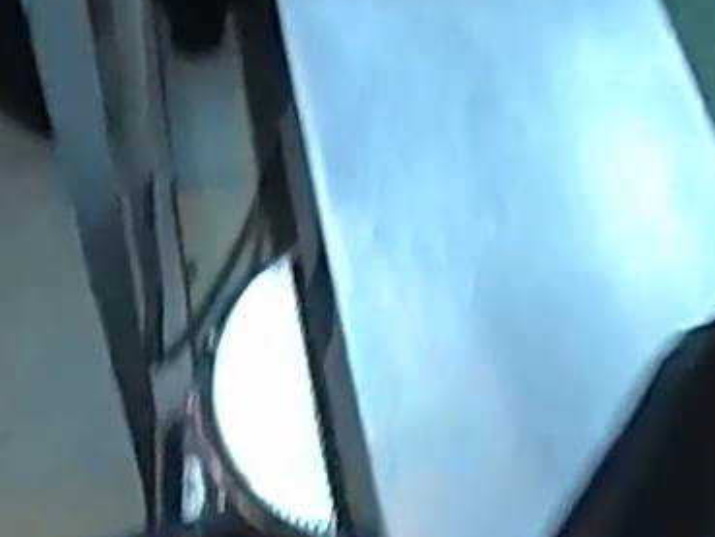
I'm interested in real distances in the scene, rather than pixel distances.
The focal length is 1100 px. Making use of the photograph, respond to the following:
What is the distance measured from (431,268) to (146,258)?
12.46 inches

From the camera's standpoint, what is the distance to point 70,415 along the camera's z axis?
54.23 inches

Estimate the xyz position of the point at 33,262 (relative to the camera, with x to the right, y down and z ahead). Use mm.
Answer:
(-410, -7, 1390)

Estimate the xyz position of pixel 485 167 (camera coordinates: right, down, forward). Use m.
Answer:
(0.071, -0.056, 0.615)

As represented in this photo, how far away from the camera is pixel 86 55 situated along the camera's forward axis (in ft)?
1.972

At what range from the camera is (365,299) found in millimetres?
553

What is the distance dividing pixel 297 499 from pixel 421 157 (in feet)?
1.385

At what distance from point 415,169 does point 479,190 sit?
0.037 meters

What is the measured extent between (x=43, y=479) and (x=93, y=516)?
0.260ft

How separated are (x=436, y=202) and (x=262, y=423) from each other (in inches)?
15.88

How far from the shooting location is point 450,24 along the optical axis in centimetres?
67.2

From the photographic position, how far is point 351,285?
1.825 feet

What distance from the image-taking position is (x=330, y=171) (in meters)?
0.593

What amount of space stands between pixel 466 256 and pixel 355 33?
0.161 m

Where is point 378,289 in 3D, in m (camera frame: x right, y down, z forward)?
(0.011, 0.011, 0.559)

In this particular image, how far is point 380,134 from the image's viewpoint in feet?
2.024

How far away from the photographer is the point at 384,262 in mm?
571

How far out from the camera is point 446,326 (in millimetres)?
557
